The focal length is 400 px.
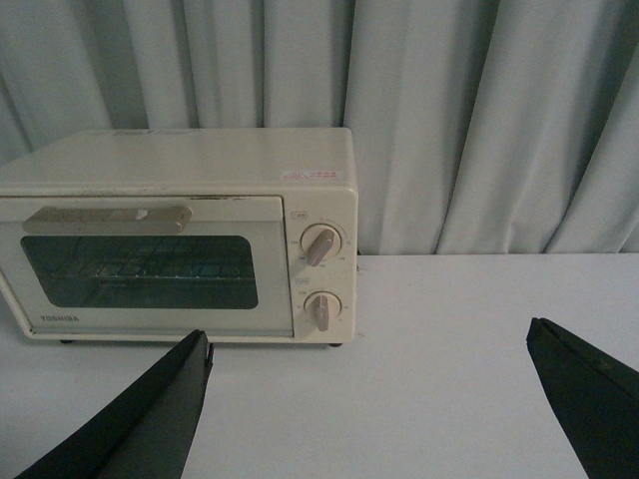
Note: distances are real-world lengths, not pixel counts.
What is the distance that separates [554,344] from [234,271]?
327mm

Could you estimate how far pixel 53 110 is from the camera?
49.0cm

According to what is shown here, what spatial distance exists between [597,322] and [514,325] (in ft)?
0.349

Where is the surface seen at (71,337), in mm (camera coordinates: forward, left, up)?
(433, 273, -103)

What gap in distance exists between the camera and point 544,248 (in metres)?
0.626

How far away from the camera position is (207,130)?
1.633 feet

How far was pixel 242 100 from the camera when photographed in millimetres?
487

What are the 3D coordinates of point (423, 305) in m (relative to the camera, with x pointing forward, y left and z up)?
(0.523, -0.136, -0.081)

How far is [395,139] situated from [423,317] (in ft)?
0.758

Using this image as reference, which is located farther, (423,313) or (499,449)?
(423,313)

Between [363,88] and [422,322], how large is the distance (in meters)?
0.294

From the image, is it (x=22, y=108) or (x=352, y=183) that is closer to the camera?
(x=352, y=183)

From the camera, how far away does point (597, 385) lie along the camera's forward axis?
77 millimetres

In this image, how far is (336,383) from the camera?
415mm

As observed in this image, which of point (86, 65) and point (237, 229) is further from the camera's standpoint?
point (86, 65)

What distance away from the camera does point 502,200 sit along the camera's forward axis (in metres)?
0.562

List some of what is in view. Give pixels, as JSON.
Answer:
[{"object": "oven", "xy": [180, 235]}]

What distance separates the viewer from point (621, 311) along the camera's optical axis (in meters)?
0.507
